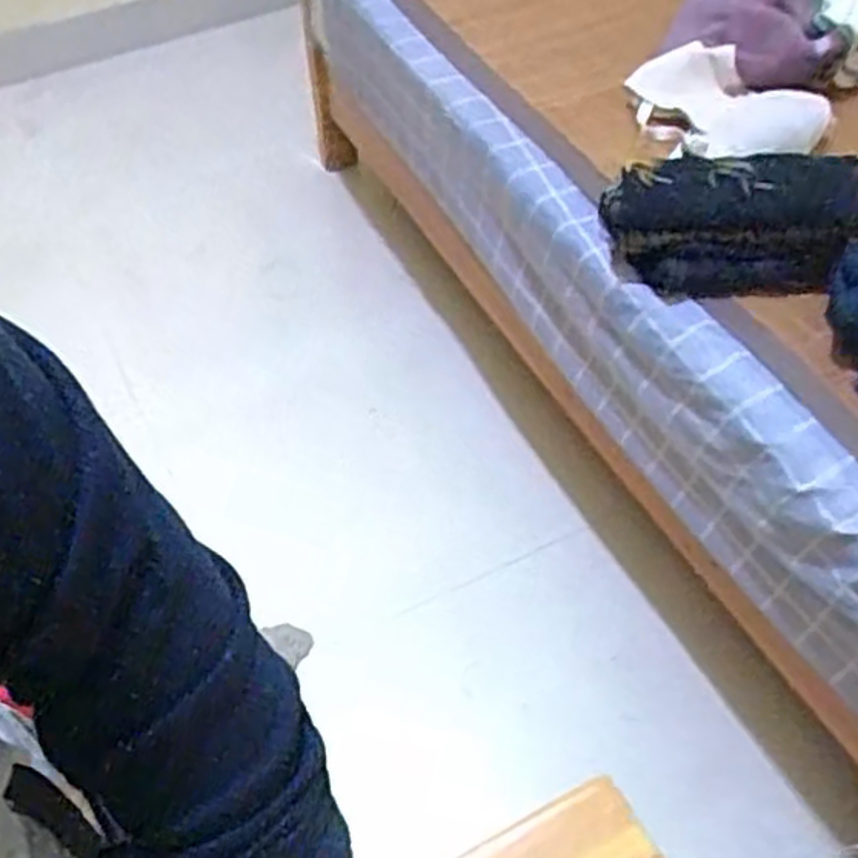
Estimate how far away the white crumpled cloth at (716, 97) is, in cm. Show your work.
Opposite edges: (631, 73), (821, 142)
Real size ≈ 28.7 cm
Apparent size = √((821 - 631)² + (142 - 73)²) = 202 px
Focal length ≈ 920 px
Distance from the camera = focal length · real size / apparent size = 920 · 28.7 / 202 = 130.7 cm
